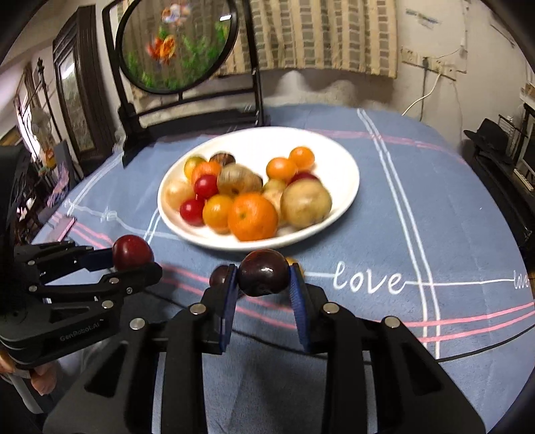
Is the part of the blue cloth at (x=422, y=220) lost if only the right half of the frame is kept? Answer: no
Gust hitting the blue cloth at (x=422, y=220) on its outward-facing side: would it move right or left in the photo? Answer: left
